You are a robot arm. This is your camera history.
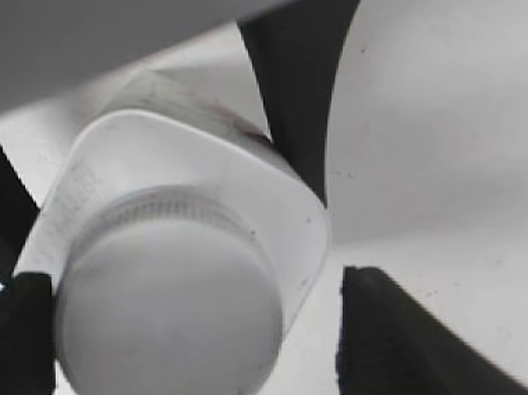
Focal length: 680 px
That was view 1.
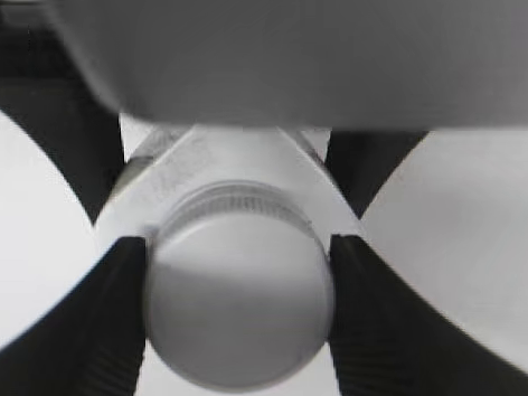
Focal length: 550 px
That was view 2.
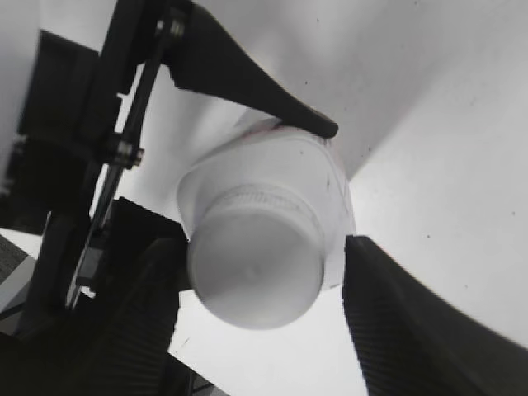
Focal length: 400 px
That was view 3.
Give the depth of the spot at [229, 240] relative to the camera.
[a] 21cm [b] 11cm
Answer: b
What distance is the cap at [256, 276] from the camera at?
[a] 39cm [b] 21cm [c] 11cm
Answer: c
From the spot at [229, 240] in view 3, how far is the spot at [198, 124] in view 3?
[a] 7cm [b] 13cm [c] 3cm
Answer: b
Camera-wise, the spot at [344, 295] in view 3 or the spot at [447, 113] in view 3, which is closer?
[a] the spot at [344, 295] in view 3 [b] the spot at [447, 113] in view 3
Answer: a
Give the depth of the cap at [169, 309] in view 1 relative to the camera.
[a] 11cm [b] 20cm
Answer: a
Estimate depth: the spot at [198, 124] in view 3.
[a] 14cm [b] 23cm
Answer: b
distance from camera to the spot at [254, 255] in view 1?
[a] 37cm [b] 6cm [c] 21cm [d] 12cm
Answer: d
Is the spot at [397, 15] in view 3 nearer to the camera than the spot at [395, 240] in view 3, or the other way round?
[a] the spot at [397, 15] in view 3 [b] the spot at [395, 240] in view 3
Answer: a
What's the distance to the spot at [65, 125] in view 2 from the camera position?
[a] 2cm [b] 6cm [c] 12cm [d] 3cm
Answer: c
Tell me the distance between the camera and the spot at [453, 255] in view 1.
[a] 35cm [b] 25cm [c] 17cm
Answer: b
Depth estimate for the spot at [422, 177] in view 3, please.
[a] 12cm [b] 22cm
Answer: b
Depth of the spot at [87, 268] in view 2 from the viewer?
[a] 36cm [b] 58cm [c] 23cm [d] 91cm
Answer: c
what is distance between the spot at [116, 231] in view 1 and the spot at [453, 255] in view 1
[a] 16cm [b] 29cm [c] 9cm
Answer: a
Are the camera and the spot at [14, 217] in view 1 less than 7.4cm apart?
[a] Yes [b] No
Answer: b
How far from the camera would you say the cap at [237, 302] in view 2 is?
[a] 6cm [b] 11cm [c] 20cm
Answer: b
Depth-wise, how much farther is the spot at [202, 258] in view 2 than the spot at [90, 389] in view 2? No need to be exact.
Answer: 3cm.
